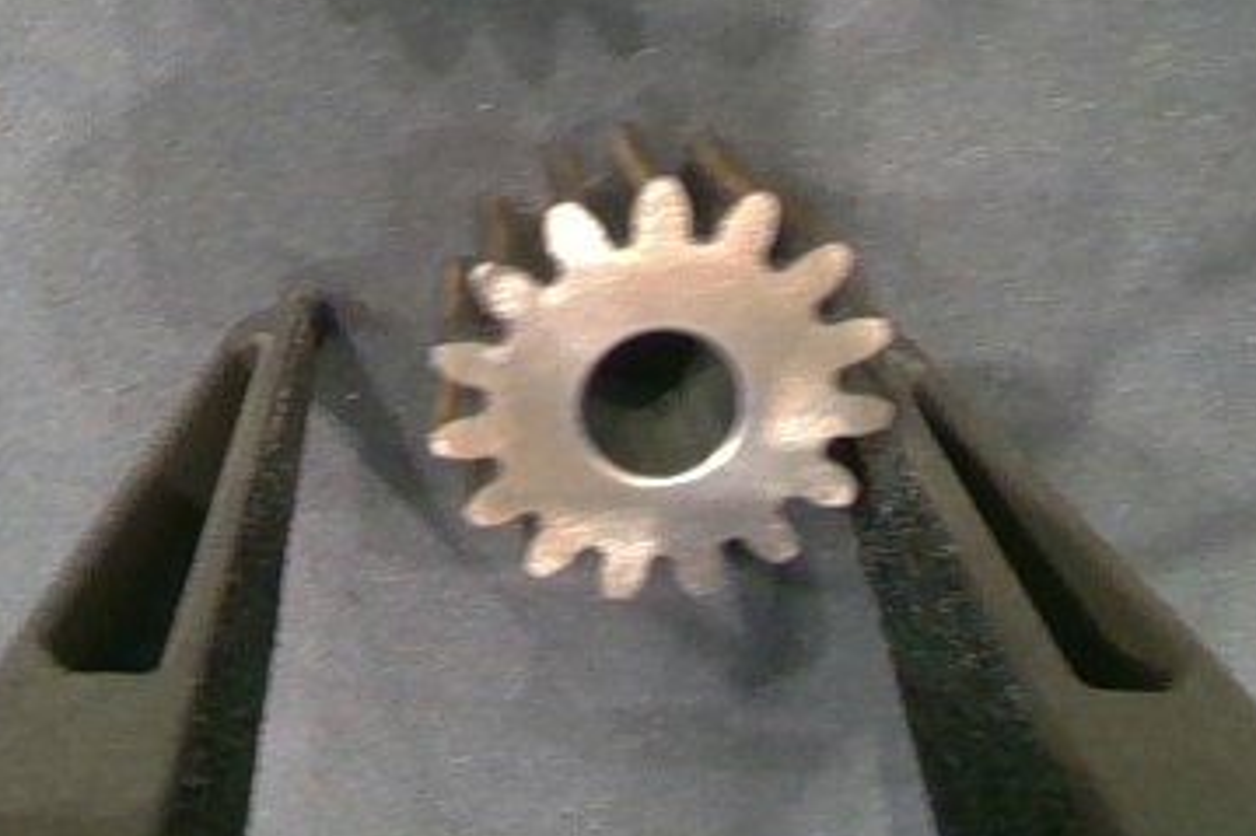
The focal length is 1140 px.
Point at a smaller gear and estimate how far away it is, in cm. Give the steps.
Pixel: (662, 418)
Endpoints: (519, 520), (799, 256)
Apparent span = √((799 - 519)² + (520 - 256)²) = 385 px
Real span ≈ 3.7 cm
Depth = focal length · real span / apparent span = 1140 · 3.7 / 385 = 11.0 cm
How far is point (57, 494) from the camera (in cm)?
13.7
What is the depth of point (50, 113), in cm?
11.9
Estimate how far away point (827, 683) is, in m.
0.148
